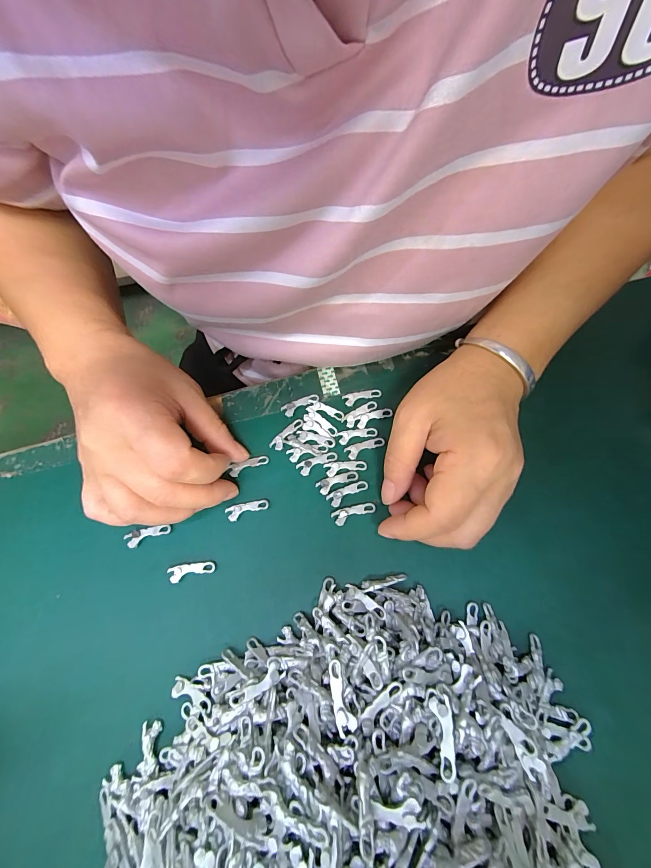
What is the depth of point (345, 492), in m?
0.21
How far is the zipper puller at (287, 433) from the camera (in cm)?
23.2
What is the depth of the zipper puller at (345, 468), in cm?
22.1
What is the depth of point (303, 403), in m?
0.24
